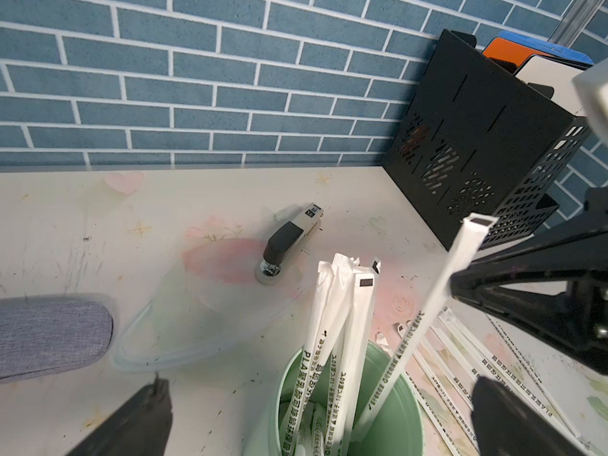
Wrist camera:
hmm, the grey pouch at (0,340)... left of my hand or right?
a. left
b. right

a

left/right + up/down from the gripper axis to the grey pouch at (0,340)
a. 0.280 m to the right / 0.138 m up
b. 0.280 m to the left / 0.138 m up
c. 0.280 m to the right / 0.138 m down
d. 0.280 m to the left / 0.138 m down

d

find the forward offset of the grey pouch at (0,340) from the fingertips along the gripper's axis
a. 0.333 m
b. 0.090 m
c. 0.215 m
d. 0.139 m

d

